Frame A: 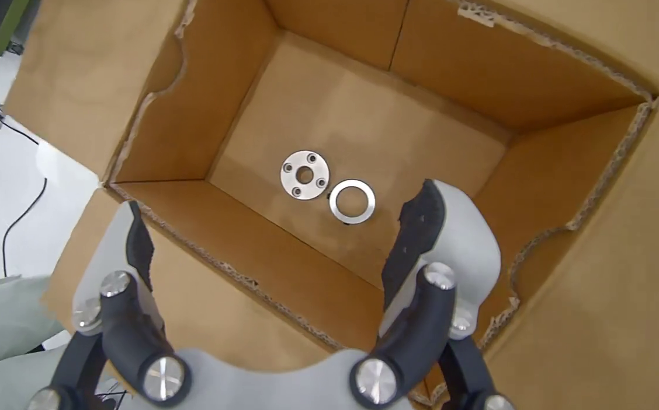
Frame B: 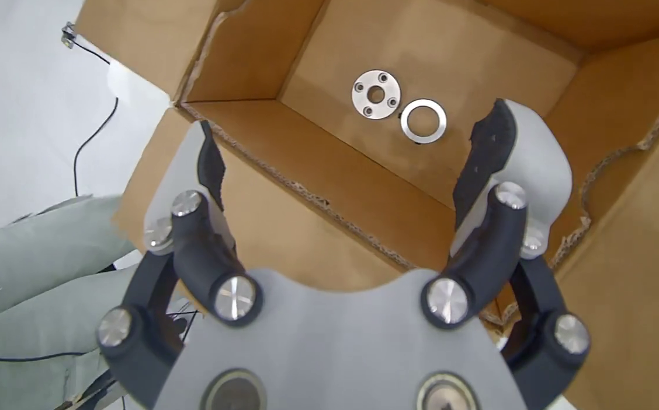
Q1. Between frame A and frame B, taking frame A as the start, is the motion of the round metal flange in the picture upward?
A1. Yes.

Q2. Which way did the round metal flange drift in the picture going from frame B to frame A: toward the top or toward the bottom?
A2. Toward the bottom.

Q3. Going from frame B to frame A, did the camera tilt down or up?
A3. Up.

